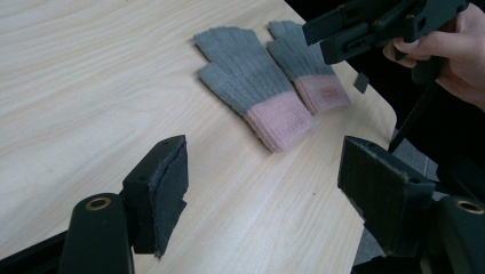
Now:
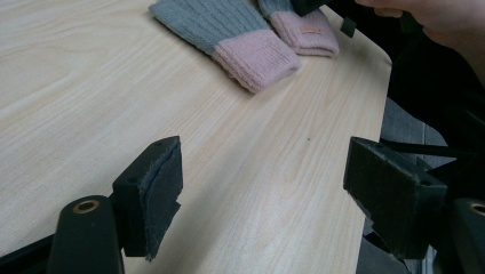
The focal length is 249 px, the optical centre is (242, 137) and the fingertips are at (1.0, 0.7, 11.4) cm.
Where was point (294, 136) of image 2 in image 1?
[302, 190]
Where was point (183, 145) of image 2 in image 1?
[216, 196]
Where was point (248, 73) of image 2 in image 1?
[272, 138]
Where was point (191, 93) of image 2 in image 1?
[224, 149]
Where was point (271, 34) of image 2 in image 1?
[294, 97]
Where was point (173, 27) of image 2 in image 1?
[215, 90]
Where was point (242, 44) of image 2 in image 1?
[269, 108]
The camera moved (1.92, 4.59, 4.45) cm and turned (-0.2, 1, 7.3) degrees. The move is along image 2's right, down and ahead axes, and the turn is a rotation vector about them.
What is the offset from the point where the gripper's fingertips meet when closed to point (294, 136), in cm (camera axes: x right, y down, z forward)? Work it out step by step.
Match in image 1: (302, 190)
Lens distortion: small
Corrected for the turn = (302, 190) rotated by (0.2, -1, -7.3) degrees = (304, 181)
Disparity in y = 181 - 136 = 45 px
Pixels from centre = 181 - 137 = 44 px
Depth = (focal length × move down - pixels from centre × move ahead) / disparity = (249 × 4.59 - 44 × 4.45) / 45 = (1142.91 - 195.8) / 45 = 947.11 / 45 = 21.0 cm
Right of the camera = (x - centre x) × depth / focal length = (294 - 242) × 21.0 / 249 = 4.4 cm
Down from the camera = (y - centre y) × depth / focal length = (136 - 137) × 21.0 / 249 = -0.1 cm
Offset = (right, down, depth) - fingertips = (4.4, -0.1, 21.0) - (1.0, 0.7, 11.4) = (3.4, -0.8, 9.6) cm
Between the fingers? no
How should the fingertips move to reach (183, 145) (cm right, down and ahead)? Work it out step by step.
Match in image 1: (216, 196)
Lens distortion: small
Corrected for the turn = (216, 196) rotated by (0.2, -1, -7.3) degrees = (219, 198)
Disparity in y = 198 - 145 = 53 px
Pixels from centre = 198 - 137 = 61 px
Depth = (focal length × move down - pixels from centre × move ahead) / disparity = (249 × 4.59 - 61 × 4.45) / 53 = (1142.91 - 271.45) / 53 = 871.46 / 53 = 16.4 cm
Right of the camera = (x - centre x) × depth / focal length = (183 - 242) × 16.4 / 249 = -3.9 cm
Down from the camera = (y - centre y) × depth / focal length = (145 - 137) × 16.4 / 249 = 0.5 cm
Offset = (right, down, depth) - fingertips = (-3.9, 0.5, 16.4) - (1.0, 0.7, 11.4) = (-4.9, -0.2, 5.0) cm
Between the fingers? no
